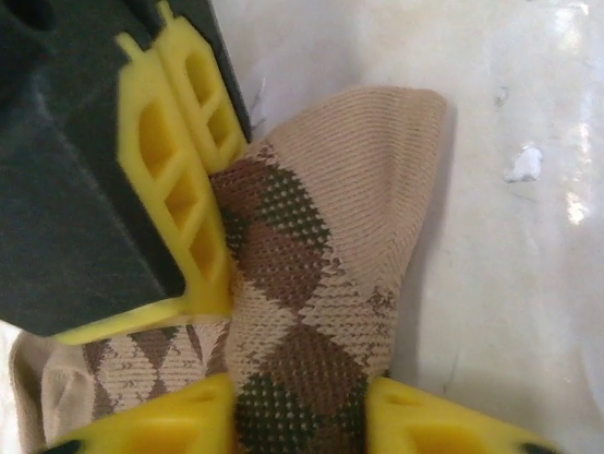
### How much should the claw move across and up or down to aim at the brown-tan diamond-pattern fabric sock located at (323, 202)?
0.4 centimetres right / 4.1 centimetres up.

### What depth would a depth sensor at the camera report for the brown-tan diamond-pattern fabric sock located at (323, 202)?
Approx. 8.7 centimetres.

